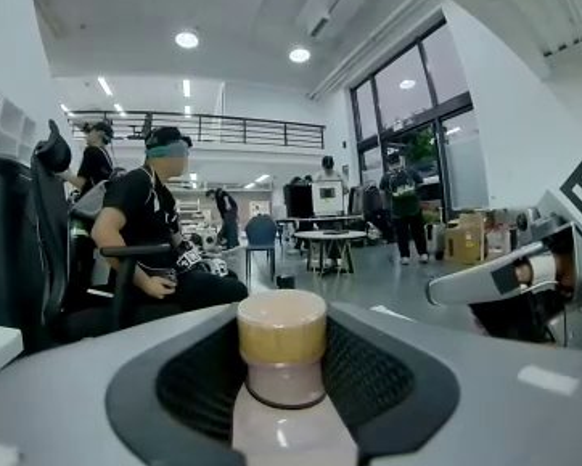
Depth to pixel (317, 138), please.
20.5 ft.
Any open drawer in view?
No.
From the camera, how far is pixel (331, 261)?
10.9 ft.
